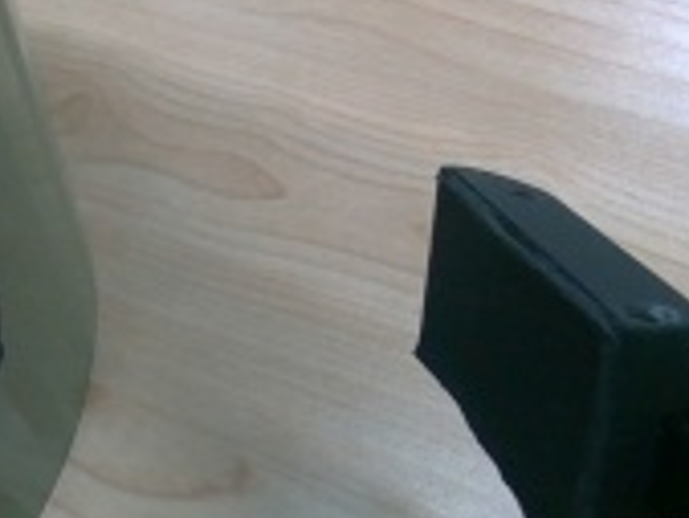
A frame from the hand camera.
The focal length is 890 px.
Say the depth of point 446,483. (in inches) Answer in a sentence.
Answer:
From the lens, point 446,483 is about 6.4 inches away.
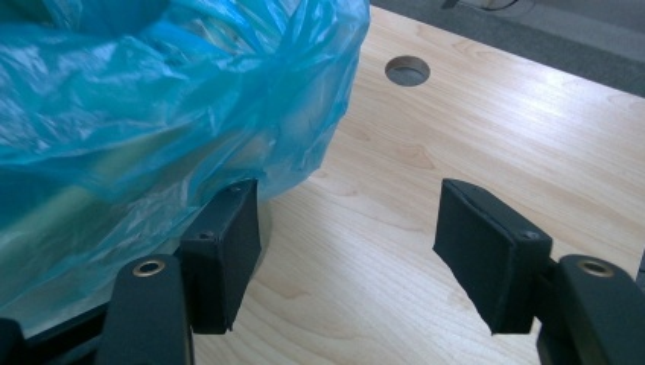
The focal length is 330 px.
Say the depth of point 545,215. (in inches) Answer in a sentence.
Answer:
From the lens, point 545,215 is about 10.9 inches away.
